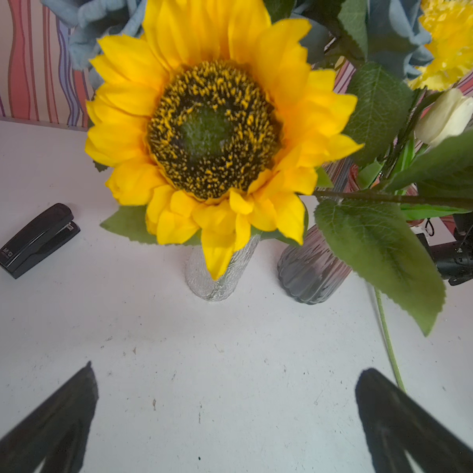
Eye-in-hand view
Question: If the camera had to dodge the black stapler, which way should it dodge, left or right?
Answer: right

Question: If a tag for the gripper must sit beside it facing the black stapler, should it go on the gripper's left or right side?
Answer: left

